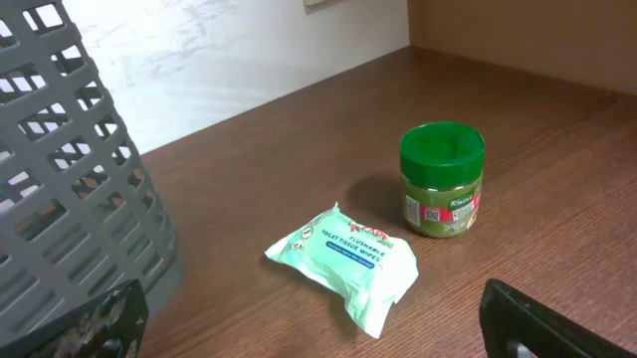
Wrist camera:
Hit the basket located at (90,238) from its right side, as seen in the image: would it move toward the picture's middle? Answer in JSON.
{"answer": "no"}
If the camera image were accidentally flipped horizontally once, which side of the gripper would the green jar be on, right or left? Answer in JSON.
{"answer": "left"}
